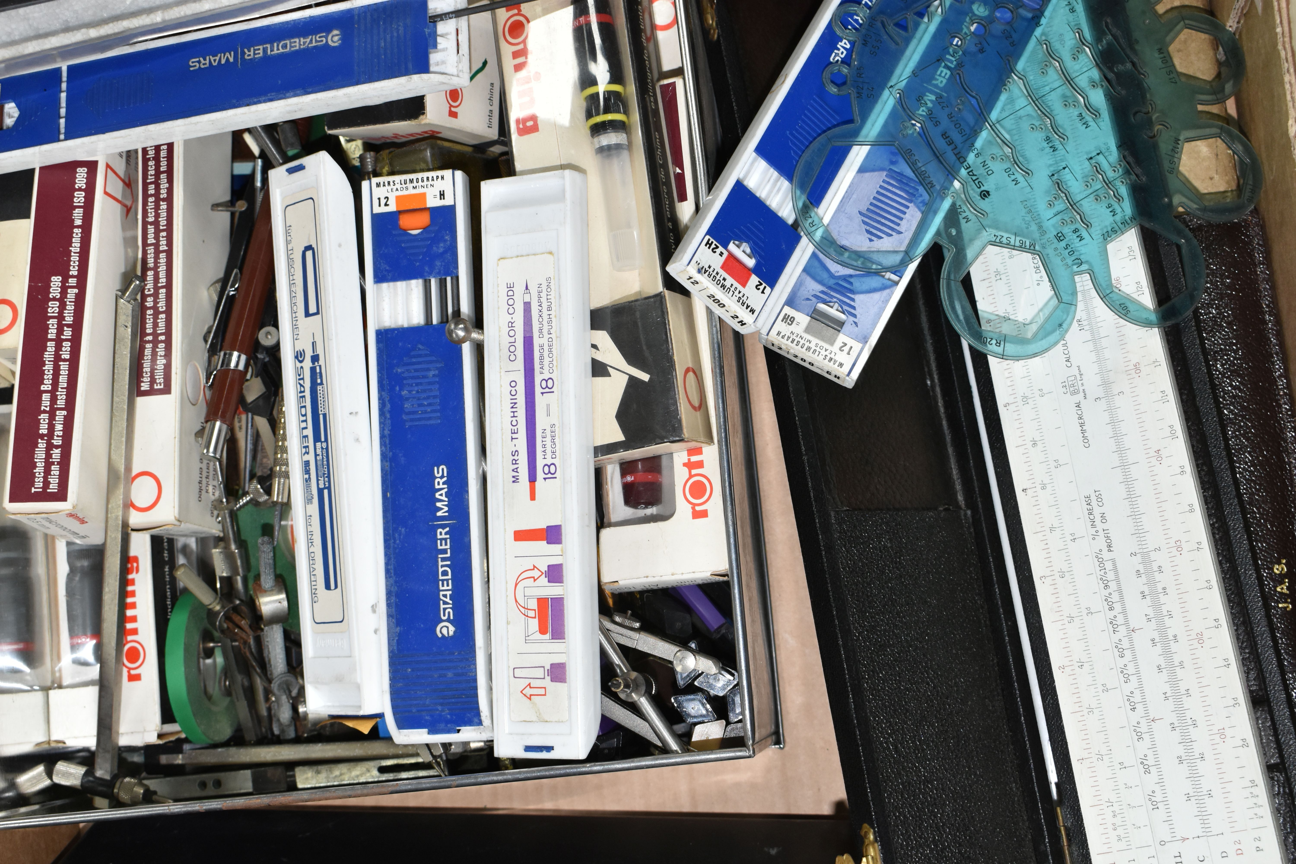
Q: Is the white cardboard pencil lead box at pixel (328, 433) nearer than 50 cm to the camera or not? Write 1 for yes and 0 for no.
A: 1
